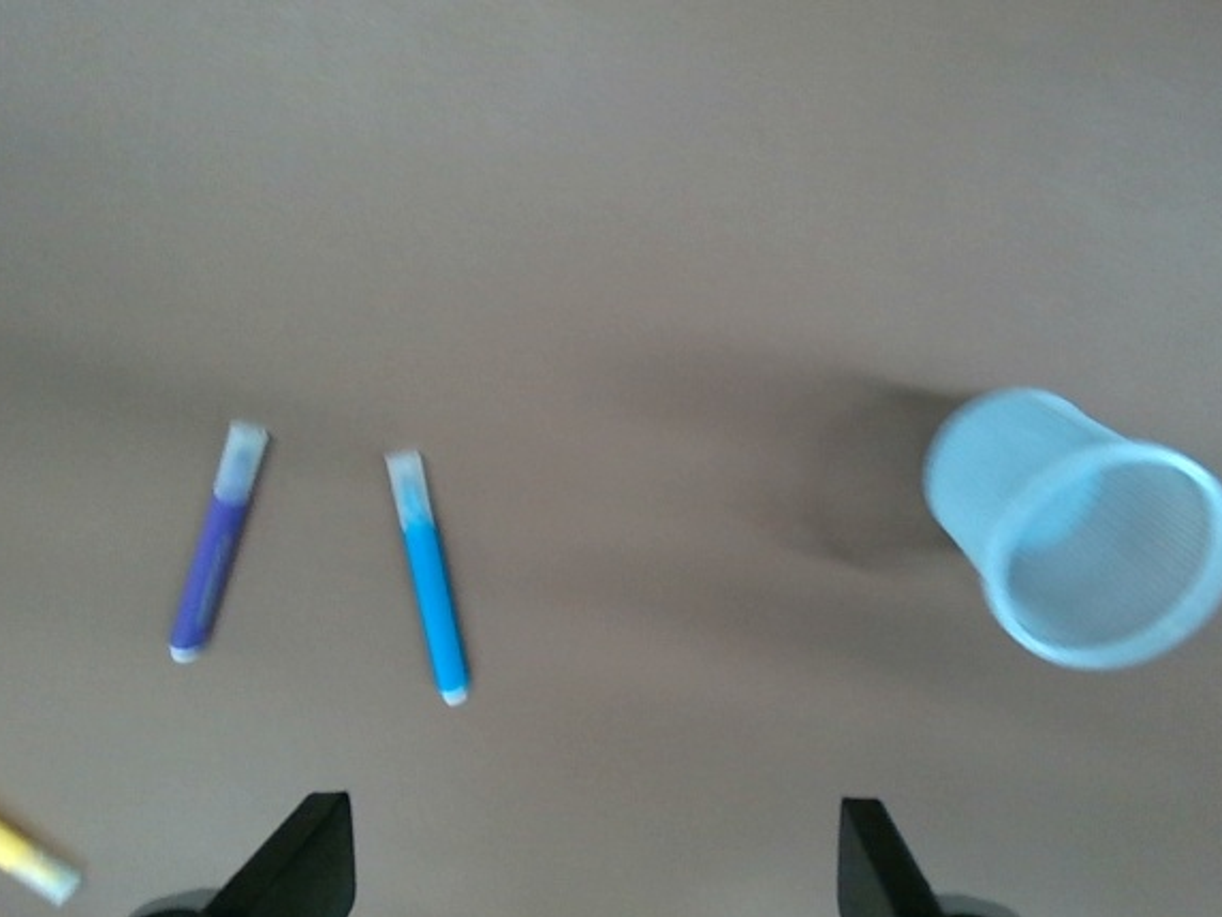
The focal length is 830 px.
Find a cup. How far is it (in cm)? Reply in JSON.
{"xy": [1099, 539], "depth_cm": 37.5}
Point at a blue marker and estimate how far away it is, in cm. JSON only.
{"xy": [406, 464], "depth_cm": 38.9}
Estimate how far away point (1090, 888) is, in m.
0.493
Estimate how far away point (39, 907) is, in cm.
49.4
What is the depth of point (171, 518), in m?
0.400
